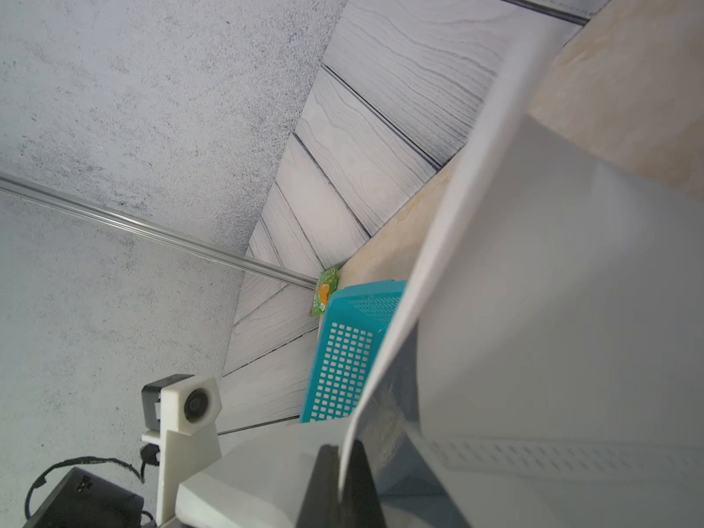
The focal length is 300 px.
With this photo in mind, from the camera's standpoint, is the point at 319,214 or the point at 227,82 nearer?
the point at 227,82

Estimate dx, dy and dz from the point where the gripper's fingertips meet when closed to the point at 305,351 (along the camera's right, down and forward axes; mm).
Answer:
(-126, 174, 714)

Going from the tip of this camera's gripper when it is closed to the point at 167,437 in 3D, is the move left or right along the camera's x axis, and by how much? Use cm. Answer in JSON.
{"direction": "left", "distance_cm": 12.6}

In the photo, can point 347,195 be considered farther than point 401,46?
Yes

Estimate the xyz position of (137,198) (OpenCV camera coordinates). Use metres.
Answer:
(-0.508, -0.143, 0.672)

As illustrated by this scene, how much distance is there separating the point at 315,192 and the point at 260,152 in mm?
126

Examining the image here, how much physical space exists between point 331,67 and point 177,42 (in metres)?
0.223

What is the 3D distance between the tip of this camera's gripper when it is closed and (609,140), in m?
0.348

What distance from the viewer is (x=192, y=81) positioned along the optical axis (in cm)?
46.6

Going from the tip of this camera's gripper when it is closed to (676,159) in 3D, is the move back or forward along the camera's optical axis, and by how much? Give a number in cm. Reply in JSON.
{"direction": "forward", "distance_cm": 15.1}

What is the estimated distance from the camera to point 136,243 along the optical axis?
730mm

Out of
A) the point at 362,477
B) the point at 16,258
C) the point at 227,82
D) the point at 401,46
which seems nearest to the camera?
the point at 362,477

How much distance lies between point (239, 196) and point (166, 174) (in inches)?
5.99

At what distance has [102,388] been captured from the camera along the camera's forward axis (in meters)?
0.620

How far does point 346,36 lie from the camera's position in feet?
1.348

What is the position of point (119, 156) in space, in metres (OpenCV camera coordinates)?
(-0.475, -0.202, 0.580)

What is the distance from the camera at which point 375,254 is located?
0.627 metres

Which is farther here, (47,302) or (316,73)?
(47,302)

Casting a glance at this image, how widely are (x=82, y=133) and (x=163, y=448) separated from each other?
623mm

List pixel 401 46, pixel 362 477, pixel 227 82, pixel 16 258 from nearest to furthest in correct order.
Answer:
pixel 362 477 → pixel 401 46 → pixel 227 82 → pixel 16 258

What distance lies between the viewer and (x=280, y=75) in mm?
459

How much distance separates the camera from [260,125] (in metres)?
0.520

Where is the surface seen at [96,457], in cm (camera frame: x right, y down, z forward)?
(-55.5, 38.9, 58.1)

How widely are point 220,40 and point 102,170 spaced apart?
16.17 inches

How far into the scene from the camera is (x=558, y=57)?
36.7cm

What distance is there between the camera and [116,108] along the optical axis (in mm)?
502

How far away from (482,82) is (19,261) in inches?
36.89
